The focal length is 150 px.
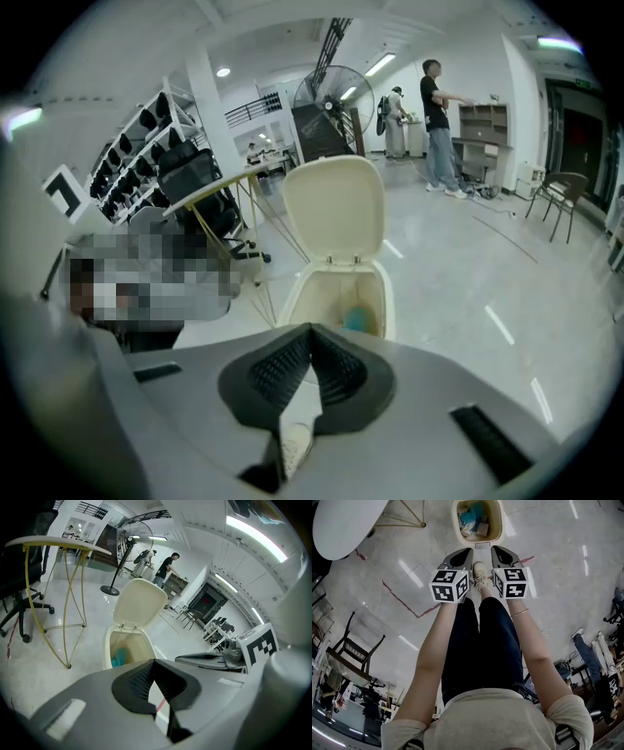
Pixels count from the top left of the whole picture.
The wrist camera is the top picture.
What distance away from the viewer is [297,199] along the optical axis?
0.272m

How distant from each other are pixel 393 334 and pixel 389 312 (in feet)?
0.134

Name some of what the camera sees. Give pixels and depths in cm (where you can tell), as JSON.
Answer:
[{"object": "standing fan", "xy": [336, 93]}, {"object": "bin", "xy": [317, 294], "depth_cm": 39.7}]

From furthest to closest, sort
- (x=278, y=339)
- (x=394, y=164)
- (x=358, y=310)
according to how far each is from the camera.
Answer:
(x=394, y=164) → (x=358, y=310) → (x=278, y=339)

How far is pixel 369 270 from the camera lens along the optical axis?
0.330 meters

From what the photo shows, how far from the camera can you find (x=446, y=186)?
4.926ft

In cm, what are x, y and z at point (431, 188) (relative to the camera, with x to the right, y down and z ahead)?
(156.3, -83.8, 158.3)

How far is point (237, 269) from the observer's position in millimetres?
1175

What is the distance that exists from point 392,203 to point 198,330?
6.805 ft

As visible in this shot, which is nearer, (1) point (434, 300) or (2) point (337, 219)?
(2) point (337, 219)

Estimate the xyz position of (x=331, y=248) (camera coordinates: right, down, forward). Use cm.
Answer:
(4.0, -0.7, 34.7)

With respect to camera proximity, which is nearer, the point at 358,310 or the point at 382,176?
the point at 358,310

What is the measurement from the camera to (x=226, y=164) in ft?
4.825

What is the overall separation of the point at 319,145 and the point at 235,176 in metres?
4.318

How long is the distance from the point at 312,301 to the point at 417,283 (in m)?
0.631

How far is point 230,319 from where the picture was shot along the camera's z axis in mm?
768

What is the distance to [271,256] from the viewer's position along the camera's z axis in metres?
1.211

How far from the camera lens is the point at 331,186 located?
24.2cm
